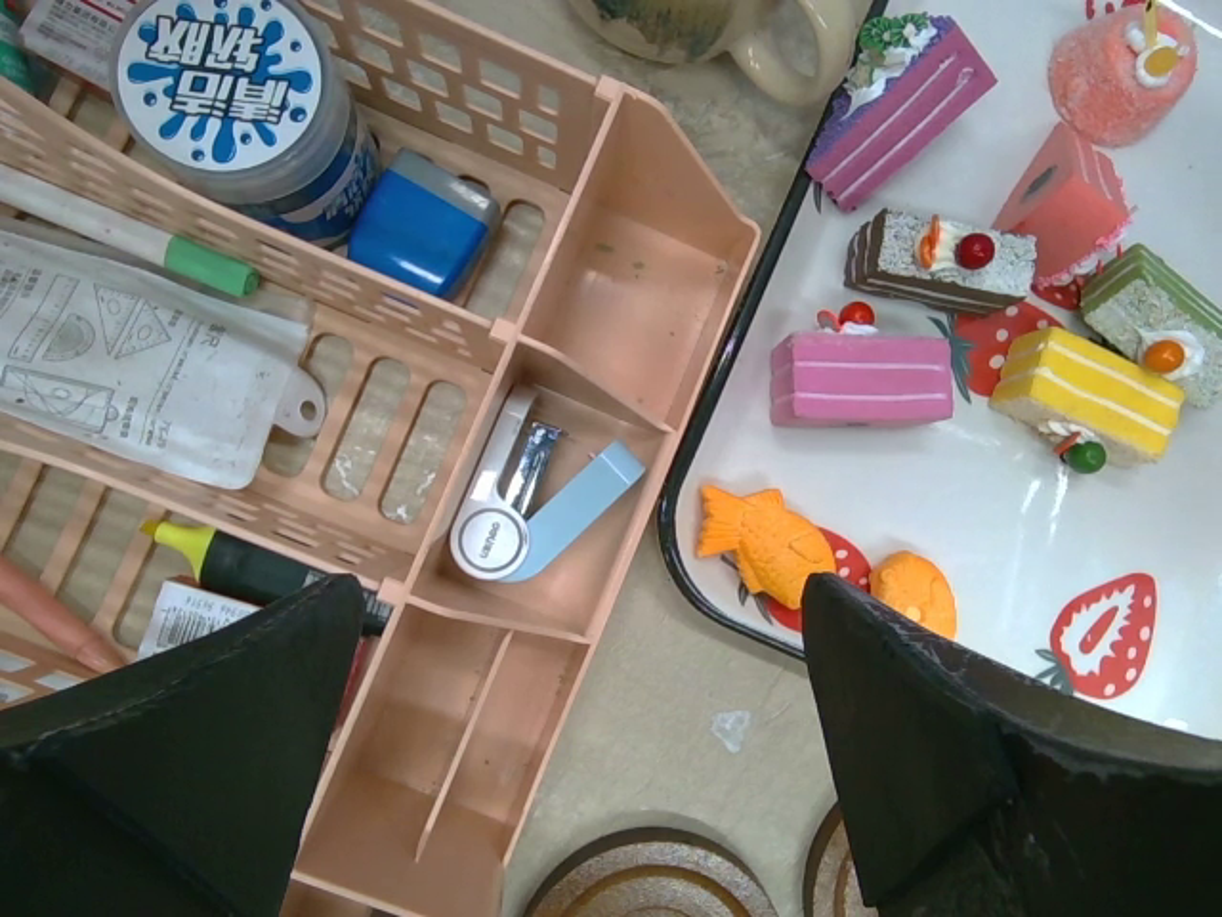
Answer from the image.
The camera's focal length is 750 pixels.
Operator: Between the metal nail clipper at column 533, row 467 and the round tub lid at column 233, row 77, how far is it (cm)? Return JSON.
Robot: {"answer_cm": 14.9}
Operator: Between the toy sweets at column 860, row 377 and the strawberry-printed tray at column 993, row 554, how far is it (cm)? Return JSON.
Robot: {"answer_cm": 10.4}
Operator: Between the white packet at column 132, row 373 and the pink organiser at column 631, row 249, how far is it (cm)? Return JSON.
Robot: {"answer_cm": 18.9}
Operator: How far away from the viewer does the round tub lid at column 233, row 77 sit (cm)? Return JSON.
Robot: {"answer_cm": 22.0}
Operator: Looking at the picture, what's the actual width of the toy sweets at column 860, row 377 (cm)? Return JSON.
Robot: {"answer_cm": 6.9}
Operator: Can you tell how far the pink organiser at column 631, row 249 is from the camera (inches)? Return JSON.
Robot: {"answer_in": 12.1}
